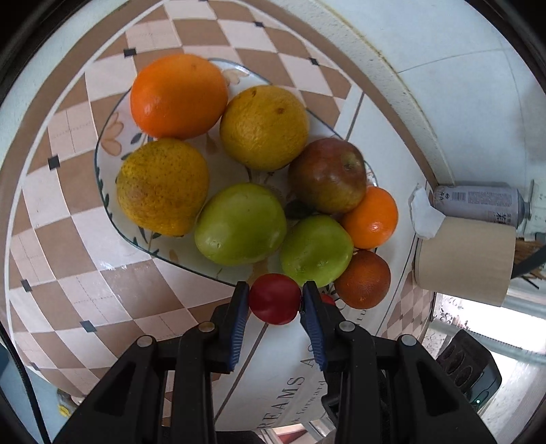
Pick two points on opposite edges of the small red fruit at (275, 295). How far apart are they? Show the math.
Real size: about 3.0 cm
Endpoints: (269, 324), (280, 274)
Size in pixels = sqrt((280 - 269)^2 + (324 - 274)^2) = 51 px
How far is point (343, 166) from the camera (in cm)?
13.5
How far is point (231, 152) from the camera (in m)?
0.125
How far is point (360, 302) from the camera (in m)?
0.158
